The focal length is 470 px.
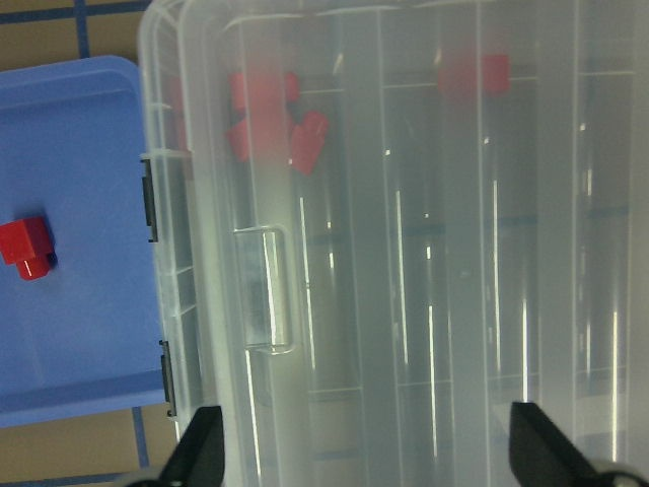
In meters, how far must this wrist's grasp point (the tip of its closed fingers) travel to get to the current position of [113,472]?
0.46

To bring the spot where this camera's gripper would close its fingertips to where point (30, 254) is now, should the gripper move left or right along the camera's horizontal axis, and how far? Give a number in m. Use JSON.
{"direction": "left", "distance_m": 0.290}

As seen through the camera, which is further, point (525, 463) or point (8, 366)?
point (8, 366)

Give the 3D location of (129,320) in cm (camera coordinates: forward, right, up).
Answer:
(47.7, -20.1, -7.6)

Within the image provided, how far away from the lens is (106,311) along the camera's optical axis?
0.48 m

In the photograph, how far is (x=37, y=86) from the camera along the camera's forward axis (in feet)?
1.39

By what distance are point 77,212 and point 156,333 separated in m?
0.14

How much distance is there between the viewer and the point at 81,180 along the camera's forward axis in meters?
0.46

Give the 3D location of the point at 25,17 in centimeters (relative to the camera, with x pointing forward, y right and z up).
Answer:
(43.7, -28.2, 21.3)

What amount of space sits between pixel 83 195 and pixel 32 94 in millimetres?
100

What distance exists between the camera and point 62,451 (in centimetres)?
49.6

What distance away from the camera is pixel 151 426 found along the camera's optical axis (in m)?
0.49

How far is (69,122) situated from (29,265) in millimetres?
141

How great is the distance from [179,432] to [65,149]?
12.00 inches

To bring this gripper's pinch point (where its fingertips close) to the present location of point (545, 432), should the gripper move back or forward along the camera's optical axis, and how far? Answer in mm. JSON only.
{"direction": "back", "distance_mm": 36}

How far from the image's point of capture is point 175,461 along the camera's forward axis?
11.4 cm

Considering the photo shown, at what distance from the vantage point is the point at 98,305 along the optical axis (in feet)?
1.56

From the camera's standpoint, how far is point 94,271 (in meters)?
0.47

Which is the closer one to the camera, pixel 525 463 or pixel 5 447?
pixel 525 463

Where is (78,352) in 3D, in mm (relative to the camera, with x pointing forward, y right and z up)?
(481, -255, -110)

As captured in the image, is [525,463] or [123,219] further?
[123,219]

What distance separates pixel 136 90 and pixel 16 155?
0.14m

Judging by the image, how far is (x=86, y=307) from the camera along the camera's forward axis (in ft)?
1.56

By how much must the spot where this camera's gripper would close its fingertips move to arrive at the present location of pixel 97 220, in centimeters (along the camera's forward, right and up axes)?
(30.4, -23.9, 8.2)

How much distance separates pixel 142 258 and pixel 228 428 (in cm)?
19.7
